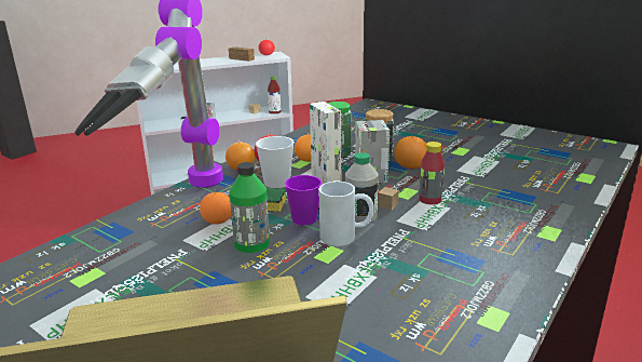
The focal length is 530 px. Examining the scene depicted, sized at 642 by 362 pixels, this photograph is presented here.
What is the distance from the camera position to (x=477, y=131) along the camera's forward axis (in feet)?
5.092

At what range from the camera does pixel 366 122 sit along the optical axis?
1.237 m

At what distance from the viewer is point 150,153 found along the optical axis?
2718 millimetres

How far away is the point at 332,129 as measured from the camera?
1.168 m

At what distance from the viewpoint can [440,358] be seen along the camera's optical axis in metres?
0.737

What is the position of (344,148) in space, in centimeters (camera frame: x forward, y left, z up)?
(136.9, -6.1, 8.4)

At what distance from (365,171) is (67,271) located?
0.579 meters

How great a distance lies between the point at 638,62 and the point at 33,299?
1.460 metres

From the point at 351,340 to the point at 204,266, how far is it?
0.315 metres

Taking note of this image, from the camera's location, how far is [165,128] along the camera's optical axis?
2542 mm

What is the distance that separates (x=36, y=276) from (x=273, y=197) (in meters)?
0.470

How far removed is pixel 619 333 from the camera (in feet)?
6.795

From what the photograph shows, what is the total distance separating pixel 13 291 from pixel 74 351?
50.2cm

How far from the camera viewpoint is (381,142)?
120.1 centimetres

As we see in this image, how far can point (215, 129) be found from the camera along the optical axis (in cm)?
121.4

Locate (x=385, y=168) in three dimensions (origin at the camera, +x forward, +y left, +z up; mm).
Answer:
(1229, -150, 30)

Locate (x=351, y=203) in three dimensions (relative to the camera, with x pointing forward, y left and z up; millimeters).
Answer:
(973, -55, -41)

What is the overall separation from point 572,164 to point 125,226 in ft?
3.470
